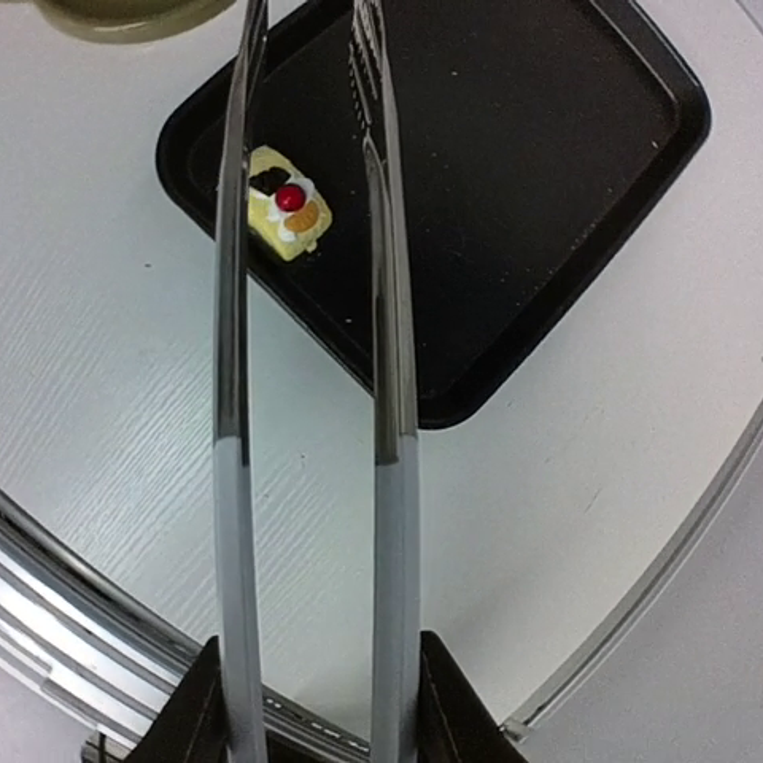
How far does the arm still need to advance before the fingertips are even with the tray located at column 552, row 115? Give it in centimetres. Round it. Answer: 30 centimetres from the fingertips.
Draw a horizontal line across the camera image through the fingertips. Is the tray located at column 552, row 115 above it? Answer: Yes.
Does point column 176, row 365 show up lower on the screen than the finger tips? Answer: No.
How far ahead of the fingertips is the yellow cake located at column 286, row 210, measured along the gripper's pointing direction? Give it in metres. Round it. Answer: Something like 0.20 metres.
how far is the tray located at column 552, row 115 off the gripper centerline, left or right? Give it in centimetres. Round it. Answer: It's 15 centimetres right.
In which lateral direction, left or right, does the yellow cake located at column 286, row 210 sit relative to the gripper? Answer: Left, I think.
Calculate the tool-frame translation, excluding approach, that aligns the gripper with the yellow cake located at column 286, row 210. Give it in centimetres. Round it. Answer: Shift 2 centimetres left and 5 centimetres up.
